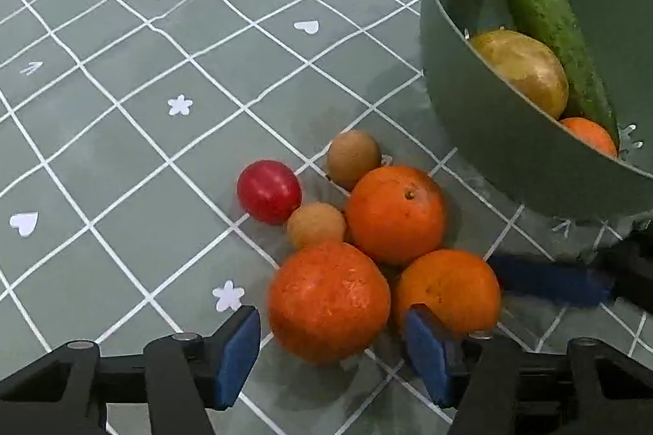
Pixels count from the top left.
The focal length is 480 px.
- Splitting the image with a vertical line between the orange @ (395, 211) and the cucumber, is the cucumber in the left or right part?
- right
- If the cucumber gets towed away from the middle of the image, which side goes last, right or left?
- left
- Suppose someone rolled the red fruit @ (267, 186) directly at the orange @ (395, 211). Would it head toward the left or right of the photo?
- right
